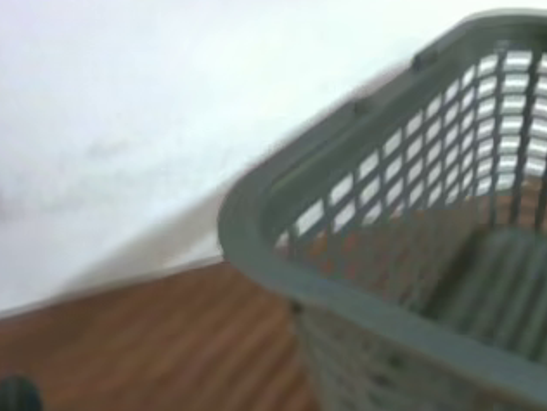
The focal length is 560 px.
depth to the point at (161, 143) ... 62 centimeters.
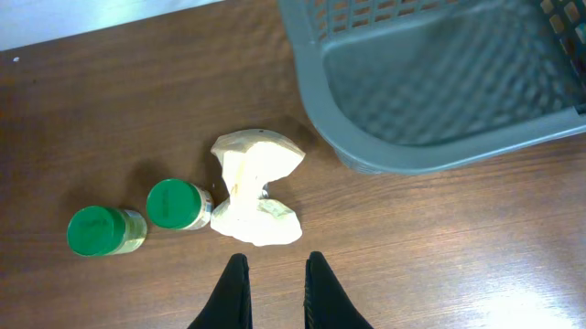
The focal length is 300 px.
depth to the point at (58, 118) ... 53 centimeters.
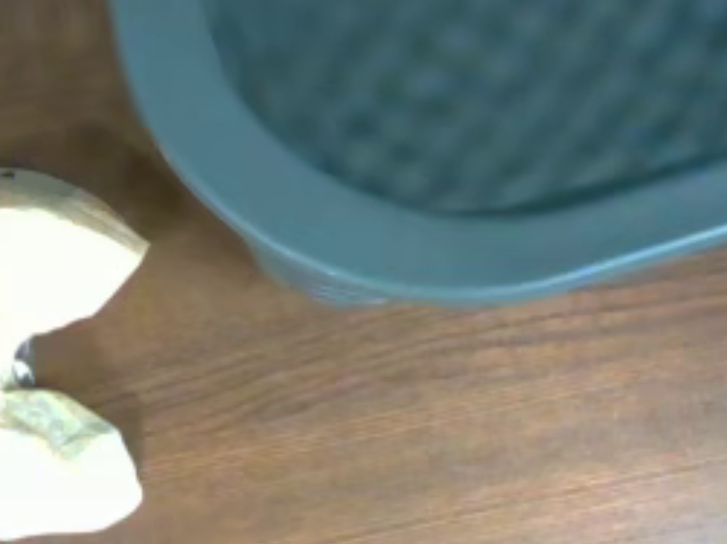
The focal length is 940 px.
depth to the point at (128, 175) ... 47 centimeters.
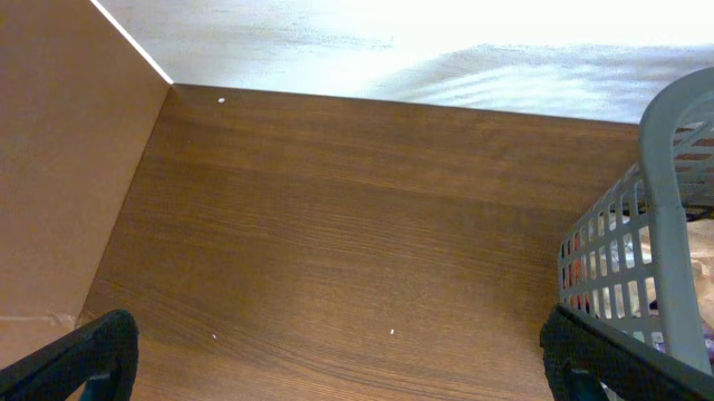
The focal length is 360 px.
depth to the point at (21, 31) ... 42 centimeters.
